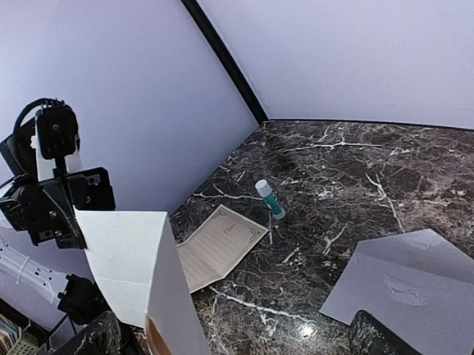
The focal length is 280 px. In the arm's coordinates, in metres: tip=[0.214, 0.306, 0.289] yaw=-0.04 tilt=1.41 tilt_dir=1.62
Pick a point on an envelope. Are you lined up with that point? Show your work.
Envelope: pixel (418, 284)
Where the gripper would land if lowered vertically: below the image
Error right in the image ≈ 0.126 m
Error up in the image ≈ 0.127 m
Image right, in the arm's axes = (cos(yaw), sin(yaw)) = (cos(-0.04), sin(-0.04)) = (0.999, -0.040)
Image up, in the arm's axes = (-sin(yaw), cos(yaw)) = (0.040, 0.999)
Move = error right · image right + error up · image up = 0.126 · (0.999, -0.040) + 0.127 · (0.040, 0.999) = (0.131, 0.122) m
New position = tip + move = (0.214, 0.306) + (0.131, 0.122) = (0.345, 0.428) m
Length of the move = √(0.131² + 0.122²) = 0.179 m
Lined up (within 0.02 m)? 0.179 ≥ 0.02, so no
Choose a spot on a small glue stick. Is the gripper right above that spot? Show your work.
Small glue stick: pixel (263, 187)
Where the gripper would land if lowered vertically: below the image
Error right in the image ≈ -0.051 m
Error up in the image ≈ 0.366 m
Image right, in the arm's axes = (cos(yaw), sin(yaw)) = (cos(-0.04), sin(-0.04)) = (0.999, -0.040)
Image up, in the arm's axes = (-sin(yaw), cos(yaw)) = (0.040, 0.999)
Move = error right · image right + error up · image up = -0.051 · (0.999, -0.040) + 0.366 · (0.040, 0.999) = (-0.036, 0.368) m
New position = tip + move = (0.214, 0.306) + (-0.036, 0.368) = (0.178, 0.674) m
Length of the move = √((-0.036)² + 0.368²) = 0.370 m
Lined up (within 0.02 m)? 0.370 ≥ 0.02, so no
